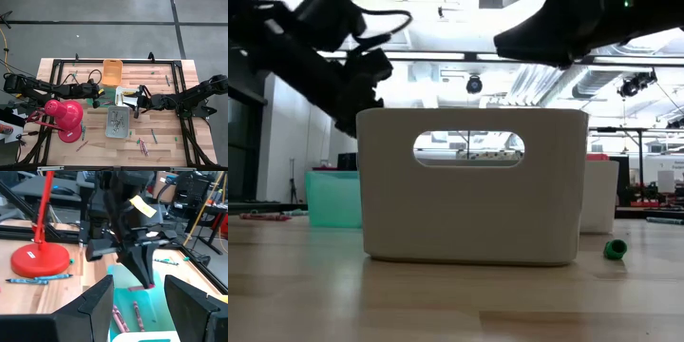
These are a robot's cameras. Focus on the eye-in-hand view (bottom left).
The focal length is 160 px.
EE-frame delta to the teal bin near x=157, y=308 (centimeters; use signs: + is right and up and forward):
6.2, -19.7, 21.1
